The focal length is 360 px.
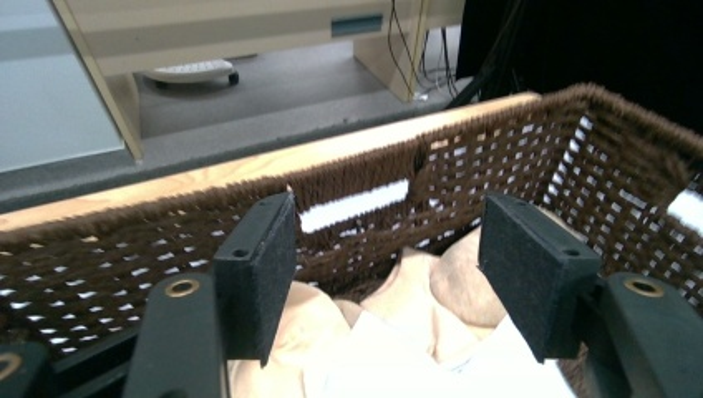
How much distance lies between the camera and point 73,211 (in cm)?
33.6

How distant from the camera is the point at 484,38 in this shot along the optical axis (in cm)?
138.6

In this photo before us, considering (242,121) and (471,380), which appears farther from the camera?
(242,121)

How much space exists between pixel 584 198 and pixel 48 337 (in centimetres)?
36.1

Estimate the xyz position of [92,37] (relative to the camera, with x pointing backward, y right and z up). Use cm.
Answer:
(-106.6, -77.7, 48.4)

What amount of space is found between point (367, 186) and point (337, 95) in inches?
62.92

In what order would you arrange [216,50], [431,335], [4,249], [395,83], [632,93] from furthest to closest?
[395,83], [216,50], [632,93], [431,335], [4,249]

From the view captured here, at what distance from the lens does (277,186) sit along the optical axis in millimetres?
190

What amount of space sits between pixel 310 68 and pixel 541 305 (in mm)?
2013

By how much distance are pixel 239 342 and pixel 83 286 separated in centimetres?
15.0

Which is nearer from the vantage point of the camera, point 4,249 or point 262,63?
point 4,249

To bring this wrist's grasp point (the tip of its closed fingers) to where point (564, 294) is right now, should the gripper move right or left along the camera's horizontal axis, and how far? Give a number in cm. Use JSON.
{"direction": "right", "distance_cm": 3.2}

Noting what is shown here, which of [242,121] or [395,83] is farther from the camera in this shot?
[395,83]

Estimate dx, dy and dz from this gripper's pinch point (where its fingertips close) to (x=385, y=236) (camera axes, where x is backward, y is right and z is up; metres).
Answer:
(-0.134, 0.013, -0.018)

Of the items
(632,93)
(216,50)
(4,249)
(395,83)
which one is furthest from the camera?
(395,83)

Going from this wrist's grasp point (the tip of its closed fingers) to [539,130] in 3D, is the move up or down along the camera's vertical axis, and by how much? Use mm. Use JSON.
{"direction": "up", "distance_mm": 58}

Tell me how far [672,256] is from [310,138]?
1324mm

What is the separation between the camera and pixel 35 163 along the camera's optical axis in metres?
1.197

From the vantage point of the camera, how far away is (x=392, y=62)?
5.522ft

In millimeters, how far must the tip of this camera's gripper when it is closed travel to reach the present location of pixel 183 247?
124

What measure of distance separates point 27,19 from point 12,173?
53.1 centimetres

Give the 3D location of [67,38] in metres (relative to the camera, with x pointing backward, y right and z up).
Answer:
(-1.015, -0.810, 0.456)

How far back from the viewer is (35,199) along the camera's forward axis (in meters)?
1.170

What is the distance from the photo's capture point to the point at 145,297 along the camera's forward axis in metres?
0.196

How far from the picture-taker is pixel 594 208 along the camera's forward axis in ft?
0.910

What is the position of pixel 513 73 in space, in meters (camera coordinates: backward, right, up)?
(-1.313, 0.591, 0.460)

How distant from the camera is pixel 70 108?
113.2cm
